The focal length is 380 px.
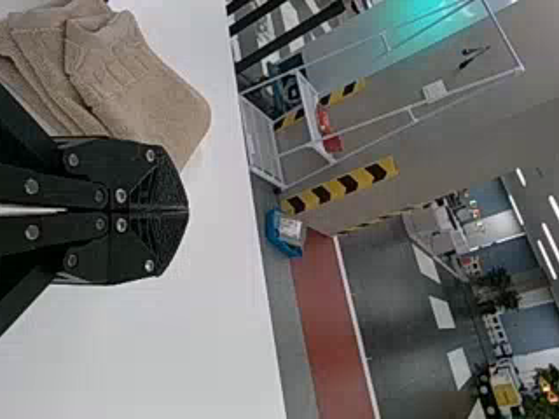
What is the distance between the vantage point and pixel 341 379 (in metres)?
2.440

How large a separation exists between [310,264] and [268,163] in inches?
30.27

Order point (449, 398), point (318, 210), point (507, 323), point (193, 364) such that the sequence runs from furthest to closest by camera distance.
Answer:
point (507, 323) → point (449, 398) → point (318, 210) → point (193, 364)

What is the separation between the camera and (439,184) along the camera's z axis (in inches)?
99.38

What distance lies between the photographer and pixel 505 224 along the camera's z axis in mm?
11987

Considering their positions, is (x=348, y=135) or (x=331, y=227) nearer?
(x=348, y=135)

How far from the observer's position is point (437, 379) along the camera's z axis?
4.731 m

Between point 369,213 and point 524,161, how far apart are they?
112.0 cm

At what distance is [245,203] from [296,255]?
1.814 meters

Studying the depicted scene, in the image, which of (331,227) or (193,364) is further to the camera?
(331,227)

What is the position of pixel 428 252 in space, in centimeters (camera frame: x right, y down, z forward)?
(320.2, 91.6, 785.2)

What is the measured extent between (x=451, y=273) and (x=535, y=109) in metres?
9.646

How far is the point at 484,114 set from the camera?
1.972 meters

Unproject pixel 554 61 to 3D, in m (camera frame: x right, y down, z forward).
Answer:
(1.437, -0.774, 1.837)

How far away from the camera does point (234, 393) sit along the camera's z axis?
433mm

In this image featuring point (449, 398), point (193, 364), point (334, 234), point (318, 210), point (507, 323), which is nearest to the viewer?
point (193, 364)

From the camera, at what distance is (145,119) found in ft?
1.365

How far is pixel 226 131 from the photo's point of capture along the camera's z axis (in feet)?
2.069

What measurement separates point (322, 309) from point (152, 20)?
2.275m

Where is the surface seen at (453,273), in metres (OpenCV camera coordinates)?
(5.145, 1.888, 10.771)

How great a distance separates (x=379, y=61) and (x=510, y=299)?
13087 mm

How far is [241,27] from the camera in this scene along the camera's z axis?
2456 millimetres

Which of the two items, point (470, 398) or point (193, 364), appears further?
point (470, 398)
